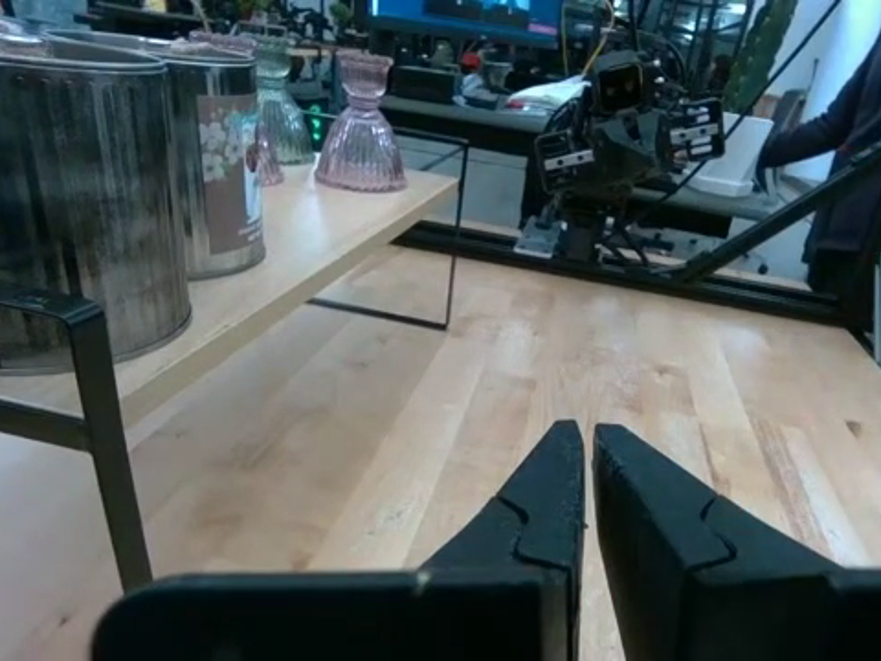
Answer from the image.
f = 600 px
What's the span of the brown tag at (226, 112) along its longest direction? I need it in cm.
6.4 cm
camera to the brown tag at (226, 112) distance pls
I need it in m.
0.241 m
